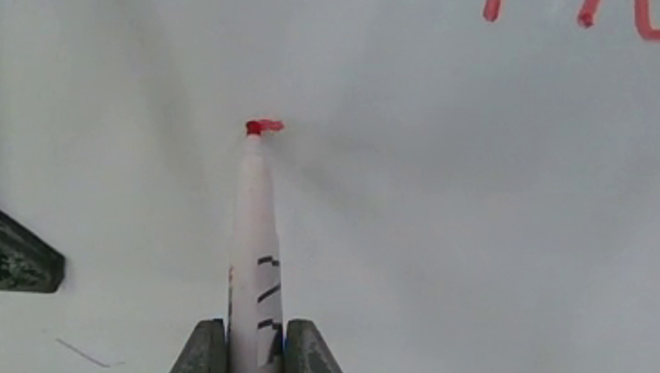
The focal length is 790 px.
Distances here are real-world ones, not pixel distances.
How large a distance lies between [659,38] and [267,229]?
0.285 feet

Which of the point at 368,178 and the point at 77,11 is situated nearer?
the point at 77,11

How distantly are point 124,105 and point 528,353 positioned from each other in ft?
0.441

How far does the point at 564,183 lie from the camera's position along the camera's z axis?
0.187 metres

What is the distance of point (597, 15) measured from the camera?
0.159 meters

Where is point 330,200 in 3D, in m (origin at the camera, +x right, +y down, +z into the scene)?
(0.000, 0.004, 0.195)

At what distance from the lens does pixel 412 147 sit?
0.183 metres

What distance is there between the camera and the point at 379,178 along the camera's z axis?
19.0 centimetres

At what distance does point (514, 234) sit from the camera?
7.83 inches

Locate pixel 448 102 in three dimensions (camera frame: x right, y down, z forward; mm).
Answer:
(26, -18, 174)

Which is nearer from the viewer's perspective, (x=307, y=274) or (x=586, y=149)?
(x=586, y=149)

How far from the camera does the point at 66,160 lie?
0.193 meters

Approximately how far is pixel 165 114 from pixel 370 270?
69 mm

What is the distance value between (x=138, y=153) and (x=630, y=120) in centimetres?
11.3

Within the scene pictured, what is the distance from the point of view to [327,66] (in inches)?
6.70

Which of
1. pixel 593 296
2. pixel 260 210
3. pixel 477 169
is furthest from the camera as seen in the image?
pixel 593 296

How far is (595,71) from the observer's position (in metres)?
0.167

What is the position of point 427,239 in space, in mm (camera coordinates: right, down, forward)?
(25, 14, 202)

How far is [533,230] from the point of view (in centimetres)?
19.7

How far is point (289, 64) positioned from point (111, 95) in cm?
4.2

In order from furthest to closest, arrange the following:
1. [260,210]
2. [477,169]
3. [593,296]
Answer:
1. [593,296]
2. [477,169]
3. [260,210]

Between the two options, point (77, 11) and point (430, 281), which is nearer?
point (77, 11)

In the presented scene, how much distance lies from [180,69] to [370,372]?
0.382ft
